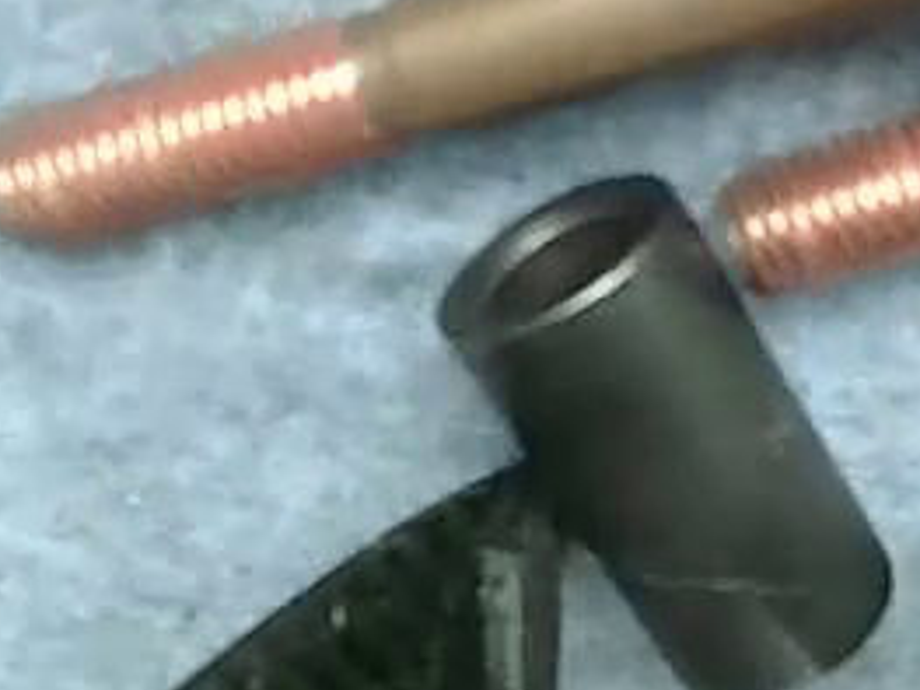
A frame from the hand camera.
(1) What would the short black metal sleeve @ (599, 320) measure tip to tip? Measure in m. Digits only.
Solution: 0.038
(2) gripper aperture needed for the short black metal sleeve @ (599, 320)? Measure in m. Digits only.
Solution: 0.018
